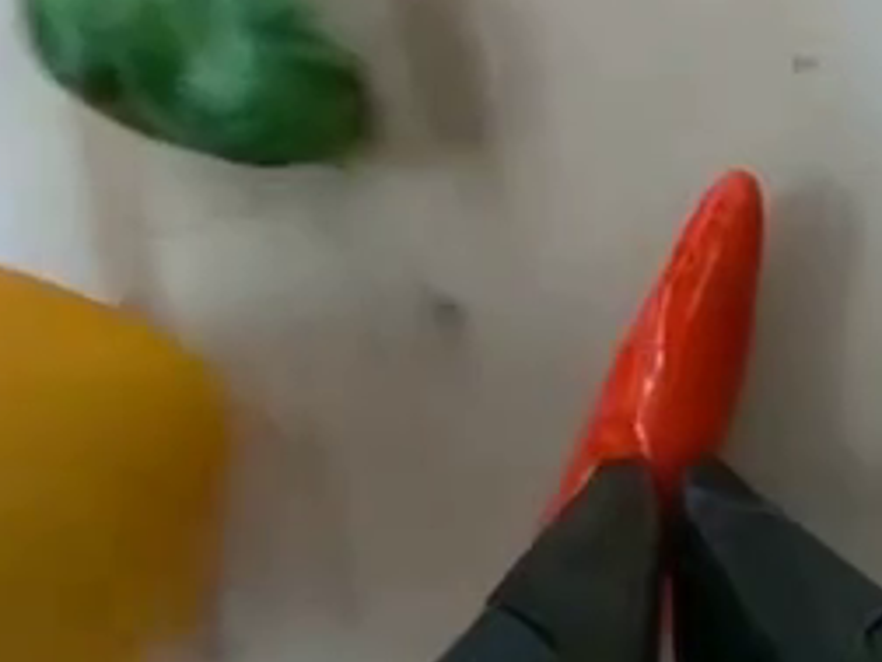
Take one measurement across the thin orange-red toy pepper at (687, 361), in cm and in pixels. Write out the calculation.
Real size ≈ 1.2 cm
Edge pixels: (627, 336), (739, 384)
Size in pixels = √((739 - 627)² + (384 - 336)²) = 122 px
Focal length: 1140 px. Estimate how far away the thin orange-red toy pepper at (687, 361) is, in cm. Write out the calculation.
Distance from the camera = focal length · real size / size in pixels = 1140 · 1.2 / 122 = 11.2 cm
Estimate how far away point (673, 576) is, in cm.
8.8
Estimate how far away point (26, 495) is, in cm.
9.3
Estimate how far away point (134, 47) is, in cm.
11.1
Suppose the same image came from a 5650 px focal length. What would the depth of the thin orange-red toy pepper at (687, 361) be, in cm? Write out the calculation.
Distance from the camera = focal length · real size / size in pixels = 5650 · 1.2 / 122 = 55.6 cm
